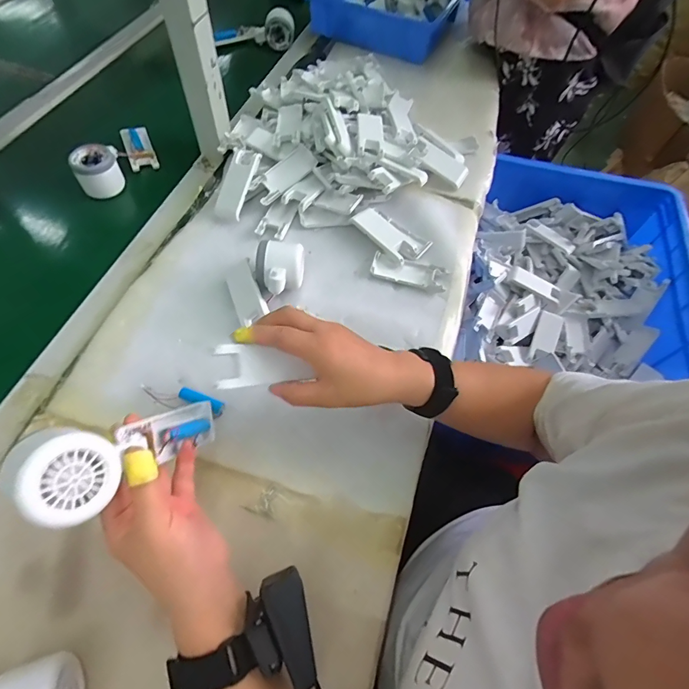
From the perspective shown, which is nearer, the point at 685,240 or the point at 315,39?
the point at 685,240

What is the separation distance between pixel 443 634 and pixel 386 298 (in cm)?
36.4

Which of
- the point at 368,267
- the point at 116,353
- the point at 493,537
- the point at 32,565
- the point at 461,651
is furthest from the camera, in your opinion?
the point at 368,267

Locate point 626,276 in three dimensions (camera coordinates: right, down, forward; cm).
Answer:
(50.4, -12.1, 73.0)

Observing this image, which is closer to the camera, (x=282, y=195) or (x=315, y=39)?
(x=282, y=195)

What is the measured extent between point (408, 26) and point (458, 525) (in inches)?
33.50

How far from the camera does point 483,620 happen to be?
0.266m

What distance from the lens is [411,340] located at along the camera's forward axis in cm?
50.9

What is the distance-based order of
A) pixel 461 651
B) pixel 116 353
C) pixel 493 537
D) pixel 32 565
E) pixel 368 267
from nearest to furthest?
pixel 461 651 < pixel 493 537 < pixel 32 565 < pixel 116 353 < pixel 368 267

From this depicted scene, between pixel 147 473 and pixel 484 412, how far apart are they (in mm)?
305

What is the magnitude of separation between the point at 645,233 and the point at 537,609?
0.787 metres

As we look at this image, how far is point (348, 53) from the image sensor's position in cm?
77.0

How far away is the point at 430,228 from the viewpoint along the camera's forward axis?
0.597m

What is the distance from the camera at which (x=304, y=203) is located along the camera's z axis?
576mm

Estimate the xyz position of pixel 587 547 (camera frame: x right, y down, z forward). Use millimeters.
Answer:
(140, 117, 236)

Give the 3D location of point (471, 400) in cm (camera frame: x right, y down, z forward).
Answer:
(12.7, 5.5, 40.6)

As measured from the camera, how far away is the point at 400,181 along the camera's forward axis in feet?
1.914

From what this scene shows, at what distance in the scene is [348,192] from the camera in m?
0.587

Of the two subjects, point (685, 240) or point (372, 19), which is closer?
point (685, 240)

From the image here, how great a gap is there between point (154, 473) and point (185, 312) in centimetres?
25.5

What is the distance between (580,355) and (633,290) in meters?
0.174

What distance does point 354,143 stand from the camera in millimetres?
595

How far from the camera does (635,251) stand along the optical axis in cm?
74.5
